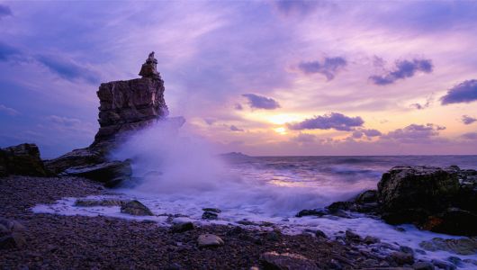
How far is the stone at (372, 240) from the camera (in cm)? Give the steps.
Endpoints: (363, 240), (379, 240)
Actual span ~ 31.9 cm
Span in pixels = 379 - 363 = 16 px
Focal length ~ 300 px
Depth = focal length * actual span / span in pixels = 300 * 31.9 / 16 = 598.1 cm
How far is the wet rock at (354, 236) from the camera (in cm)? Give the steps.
Endpoints: (344, 232), (361, 241)
Actual span ~ 36.7 cm
Span in pixels = sqrt((361 - 344)**2 + (241 - 232)**2) = 19 px
Depth = focal length * actual span / span in pixels = 300 * 36.7 / 19 = 579.5 cm
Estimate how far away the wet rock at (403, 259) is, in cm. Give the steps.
Endpoints: (391, 258), (414, 258)
Actual span ~ 37.9 cm
Span in pixels = 414 - 391 = 23 px
Depth = focal length * actual span / span in pixels = 300 * 37.9 / 23 = 494.3 cm
